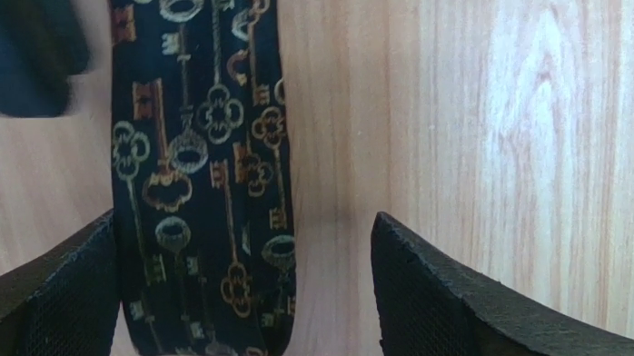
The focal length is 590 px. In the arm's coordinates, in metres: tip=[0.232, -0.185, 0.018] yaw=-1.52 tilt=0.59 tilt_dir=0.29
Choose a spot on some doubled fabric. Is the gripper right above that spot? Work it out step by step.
Doubled fabric: at (204, 238)
Going straight down, the gripper lands at: (248, 229)
Error right in the image ≈ -0.008 m
Error up in the image ≈ 0.003 m
Image right, in the arm's axes = (cos(yaw), sin(yaw)) = (cos(-1.52), sin(-1.52)) = (0.051, -0.999)
Image up, in the arm's axes = (-sin(yaw), cos(yaw)) = (0.999, 0.051)
Move = error right × image right + error up × image up = -0.008 × (0.051, -0.999) + 0.003 × (0.999, 0.051) = (0.003, 0.008) m
Goal = tip + move = (0.232, -0.185) + (0.003, 0.008) = (0.235, -0.177) m
Length of the move = √(0.003² + 0.008²) = 0.009 m
Lined up (within 0.02 m)? 0.009 < 0.02, so yes
